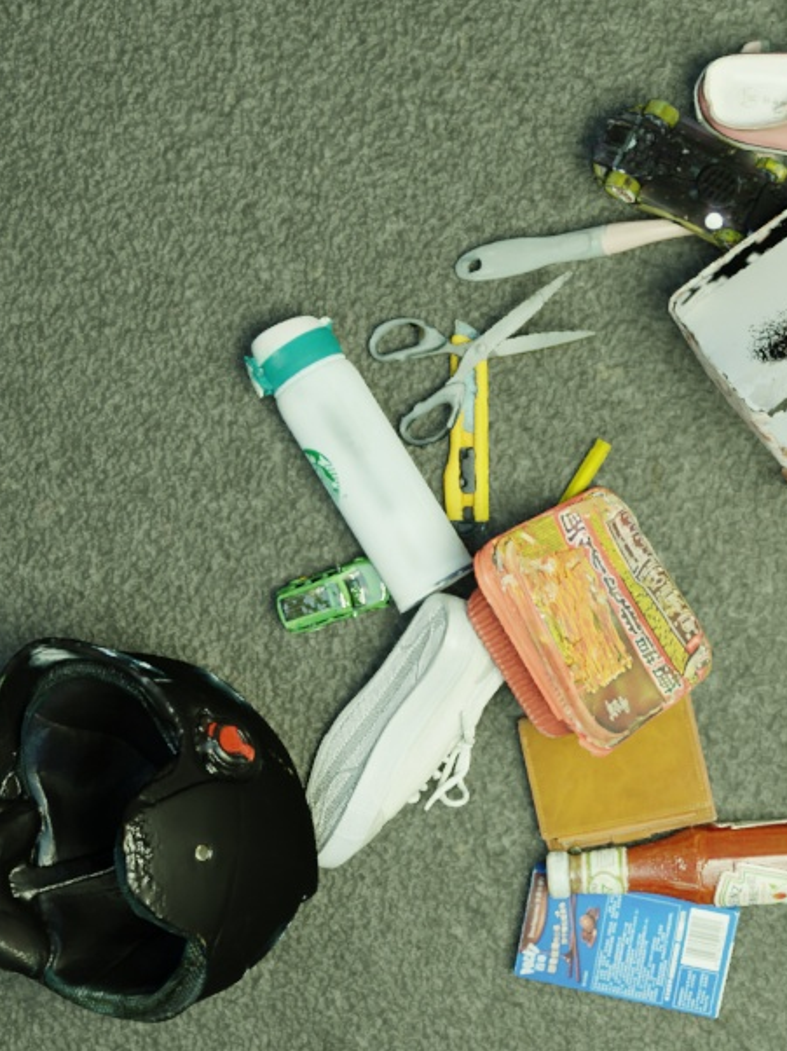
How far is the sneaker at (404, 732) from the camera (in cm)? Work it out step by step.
Edges: (483, 646), (319, 865)
True size parallel to the image plane ≈ 20.3 cm
Apparent size = √((483 − 319)² + (865 − 646)²) = 274 px
Focal length ≈ 1600 px
Distance from the camera = focal length × true size ÷ apparent size = 1600 × 20.3 ÷ 274 = 118.5 cm
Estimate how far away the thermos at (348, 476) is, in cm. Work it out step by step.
Edges: (276, 325), (434, 592)
True size parallel to the image plane ≈ 22.7 cm
Apparent size = √((434 − 276)² + (592 − 325)²) = 310 px
Distance from the camera = focal length × true size ÷ apparent size = 1600 × 22.7 ÷ 310 = 117.2 cm
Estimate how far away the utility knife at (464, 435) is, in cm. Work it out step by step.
Edges: (468, 323), (468, 541)
True size parallel to the image plane ≈ 16.2 cm
Apparent size = 541 − 323 = 218 px
Distance from the camera = focal length × true size ÷ apparent size = 1600 × 16.2 ÷ 218 = 118.9 cm
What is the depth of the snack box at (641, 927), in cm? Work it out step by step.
Edges: (525, 912), (730, 957)
True size parallel to the image plane ≈ 15.8 cm
Apparent size = √((730 − 525)² + (957 − 912)²) = 210 px
Distance from the camera = focal length × true size ÷ apparent size = 1600 × 15.8 ÷ 210 = 120.4 cm
